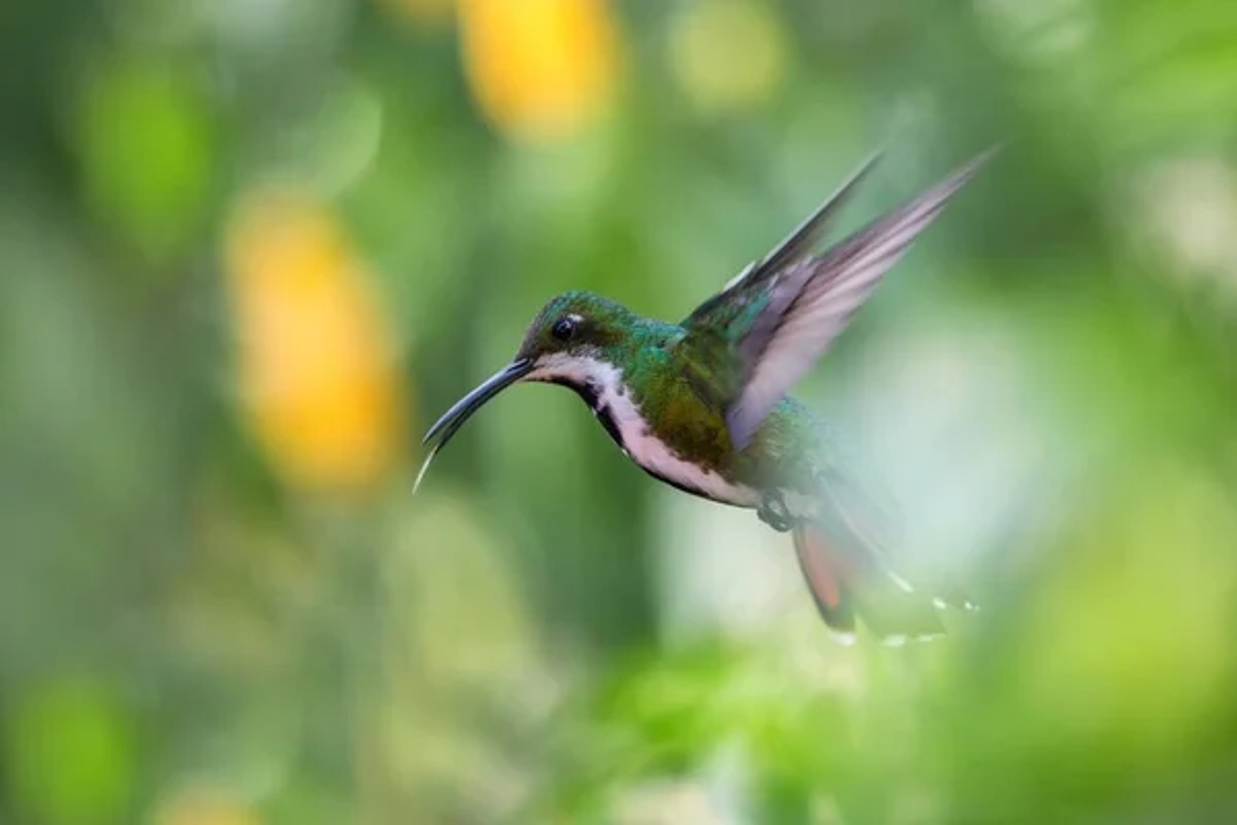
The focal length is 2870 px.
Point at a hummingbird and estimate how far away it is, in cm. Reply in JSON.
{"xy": [745, 401], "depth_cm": 44.2}
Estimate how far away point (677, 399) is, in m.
0.470
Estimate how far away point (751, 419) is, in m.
0.439
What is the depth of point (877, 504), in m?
0.451
